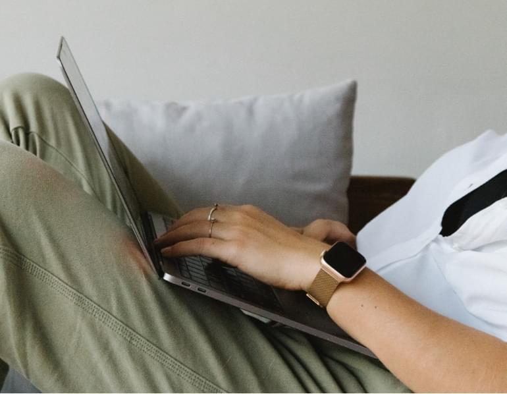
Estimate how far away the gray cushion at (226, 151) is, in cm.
153.7
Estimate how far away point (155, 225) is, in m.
1.19
